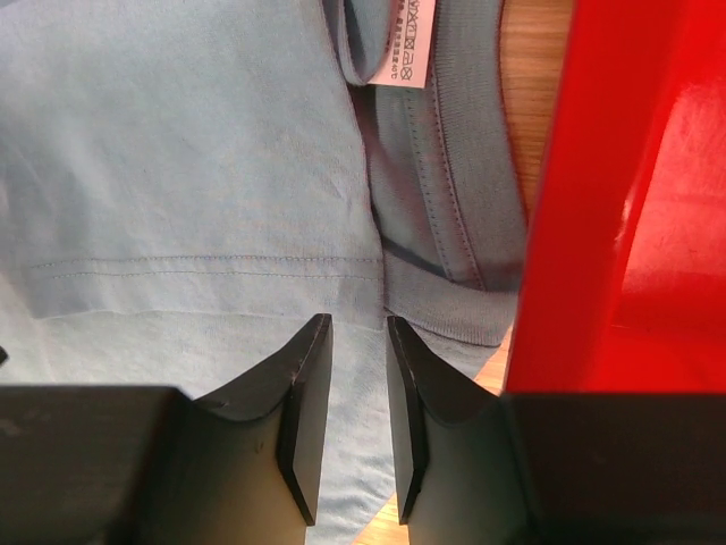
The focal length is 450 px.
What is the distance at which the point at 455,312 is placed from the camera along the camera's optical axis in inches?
6.10

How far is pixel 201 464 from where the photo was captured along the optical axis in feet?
0.139

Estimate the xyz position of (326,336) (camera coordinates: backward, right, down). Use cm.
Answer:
(-12.4, -1.1, 1.8)

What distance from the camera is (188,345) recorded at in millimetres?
206

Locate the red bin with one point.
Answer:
(613, 227)

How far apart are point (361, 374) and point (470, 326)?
2.14 inches

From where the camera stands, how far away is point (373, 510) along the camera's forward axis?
0.219 m

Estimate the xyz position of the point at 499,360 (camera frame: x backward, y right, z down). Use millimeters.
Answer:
(-166, 50, 33)

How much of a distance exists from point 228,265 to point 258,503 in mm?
129

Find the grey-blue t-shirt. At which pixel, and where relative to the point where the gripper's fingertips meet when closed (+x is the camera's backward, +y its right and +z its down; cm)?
(170, 148), offset (-1.7, -7.0, -6.5)

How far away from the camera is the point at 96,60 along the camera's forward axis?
152 mm

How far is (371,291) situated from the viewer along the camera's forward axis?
0.165m

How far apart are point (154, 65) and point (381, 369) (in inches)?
5.42

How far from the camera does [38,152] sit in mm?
183

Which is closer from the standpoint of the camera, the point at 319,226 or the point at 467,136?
the point at 467,136

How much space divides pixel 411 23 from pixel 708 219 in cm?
10.2

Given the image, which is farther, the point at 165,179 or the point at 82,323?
the point at 82,323

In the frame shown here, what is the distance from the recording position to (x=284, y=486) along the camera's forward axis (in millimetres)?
68

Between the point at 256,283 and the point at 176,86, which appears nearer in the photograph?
the point at 176,86
